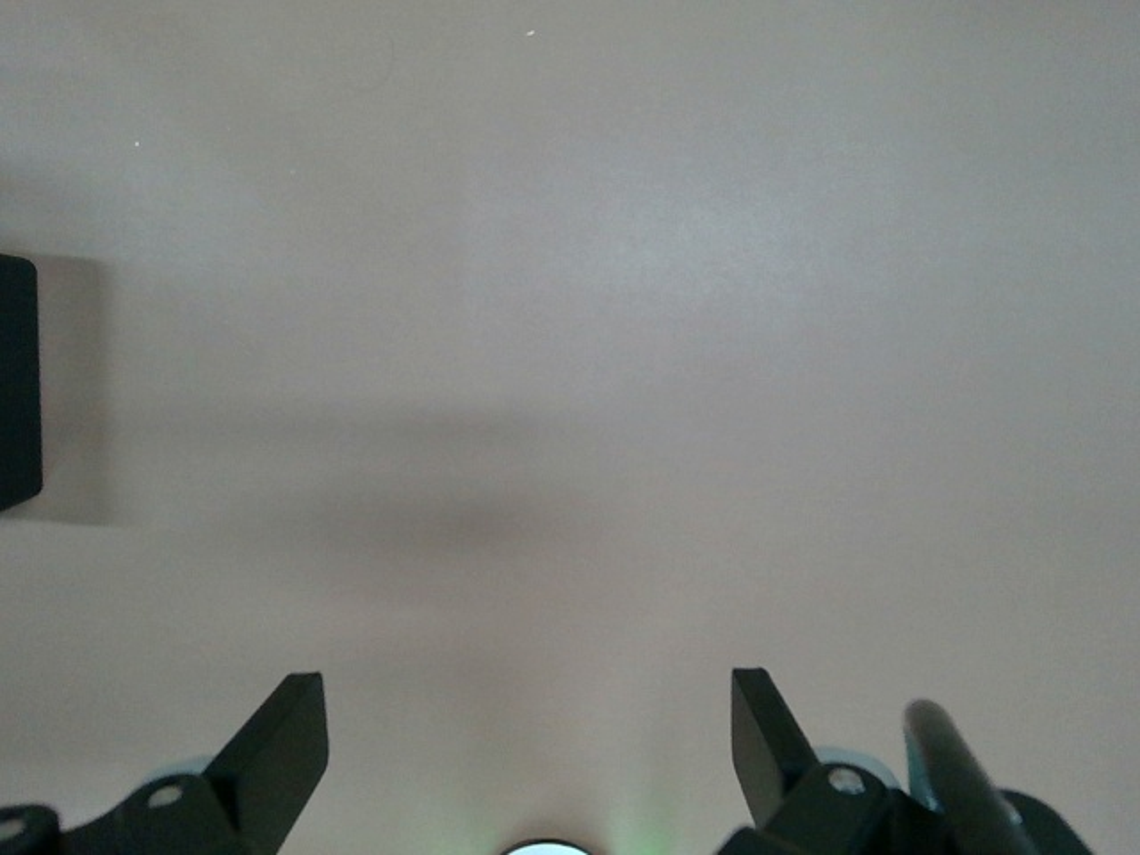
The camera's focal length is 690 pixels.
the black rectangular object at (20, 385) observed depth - 61.1cm
